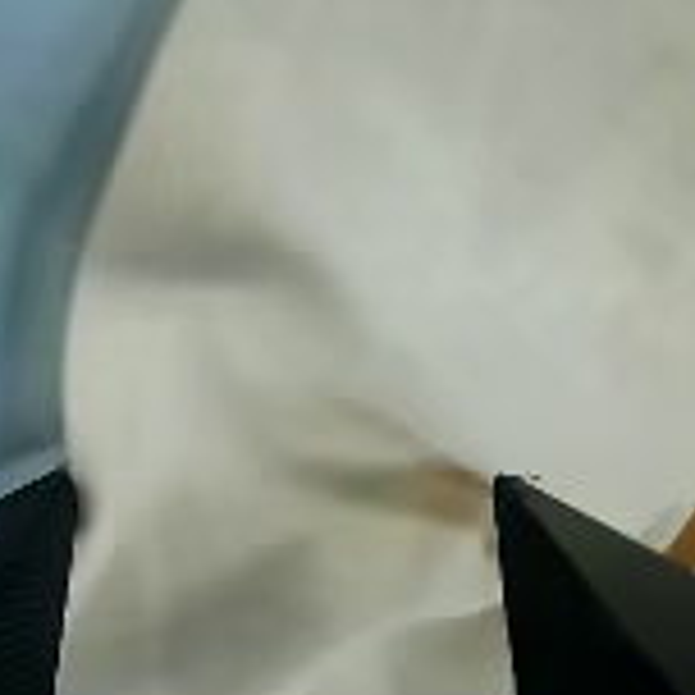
Estimate the camera's range to the point at (294, 244). No need to be exact. ~0.18 meters.
I'm checking: the point at (349, 441) further than 0.14 meters from the camera? Yep.
Next, the distance between the point at (180, 509) and the point at (486, 153). No need to be exact. ~0.09 meters.
What is the distance between the camera and the point at (276, 546)? No need to be exact. ~0.21 meters.
